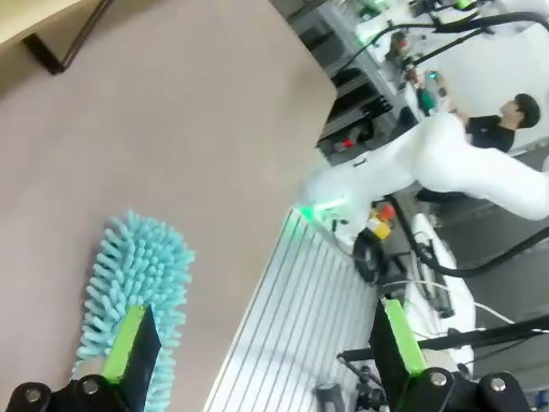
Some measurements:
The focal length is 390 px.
Tell me which of the duster @ <132, 279> and the spot at pixel <405, 47> sits nearer to the lens. Tell me briefly.
the duster @ <132, 279>

So how far away from us is the spot at pixel <283, 245> in this picture? Tell me briefly.
Roughly 857 mm from the viewpoint.

Estimate the true distance between the duster @ <132, 279> and the spot at pixel <17, 64>. Tell me briefly.
Looks like 294 mm.

Depth-wise, which is further back, the spot at pixel <510, 332> or the spot at pixel <140, 302>? Answer in a sentence.
The spot at pixel <510, 332> sits farther back.

Compute the depth of the spot at pixel <231, 79> in camera coordinates. Tell me briefly.
Roughly 665 mm from the viewpoint.

